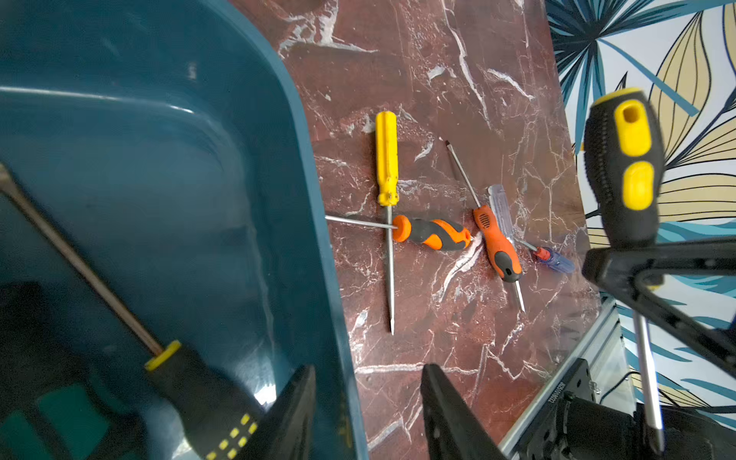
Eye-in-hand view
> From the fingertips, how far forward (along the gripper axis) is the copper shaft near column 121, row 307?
2.1cm
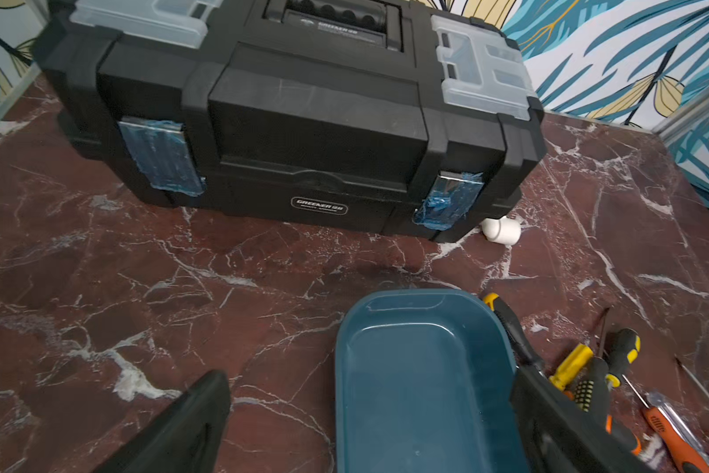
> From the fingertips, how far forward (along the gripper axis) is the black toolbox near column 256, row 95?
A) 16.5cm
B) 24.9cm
A
